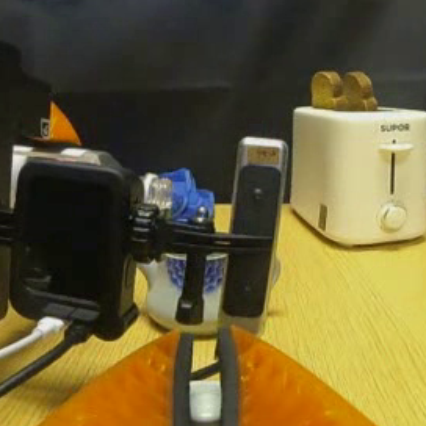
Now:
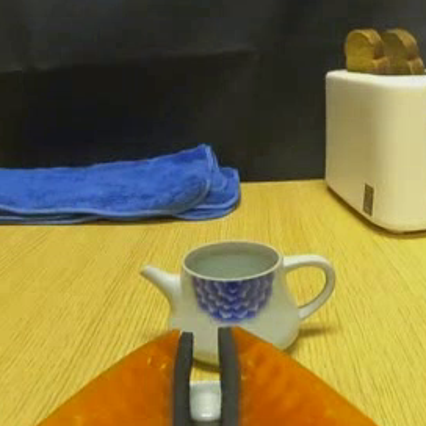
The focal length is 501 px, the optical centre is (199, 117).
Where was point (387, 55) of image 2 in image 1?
[345, 94]
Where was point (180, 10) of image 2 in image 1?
[168, 47]
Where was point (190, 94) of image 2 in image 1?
[173, 123]
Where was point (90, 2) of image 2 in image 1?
[88, 37]
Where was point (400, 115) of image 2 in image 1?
[349, 144]
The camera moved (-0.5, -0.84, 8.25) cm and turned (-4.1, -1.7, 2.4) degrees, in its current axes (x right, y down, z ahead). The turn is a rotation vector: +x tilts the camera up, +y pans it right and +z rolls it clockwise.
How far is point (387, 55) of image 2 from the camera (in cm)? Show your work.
In image 1: (345, 94)
Lens distortion: too large to triangulate
Estimated depth: about 51.3 cm
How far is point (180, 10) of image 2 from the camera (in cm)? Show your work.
In image 1: (168, 47)
Lens distortion: too large to triangulate
Estimated depth: about 63.8 cm
